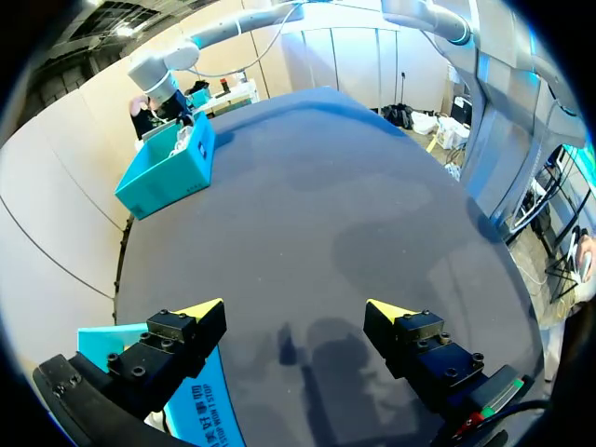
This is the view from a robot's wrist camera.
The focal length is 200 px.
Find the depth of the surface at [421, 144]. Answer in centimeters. ~170.8 centimeters
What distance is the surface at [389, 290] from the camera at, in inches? ~11.1 inches
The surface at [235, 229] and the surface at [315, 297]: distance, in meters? ~0.224 meters
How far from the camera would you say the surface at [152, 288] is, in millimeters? ~357 millimeters
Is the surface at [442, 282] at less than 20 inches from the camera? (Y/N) Y
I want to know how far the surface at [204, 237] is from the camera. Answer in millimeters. ~415 millimeters
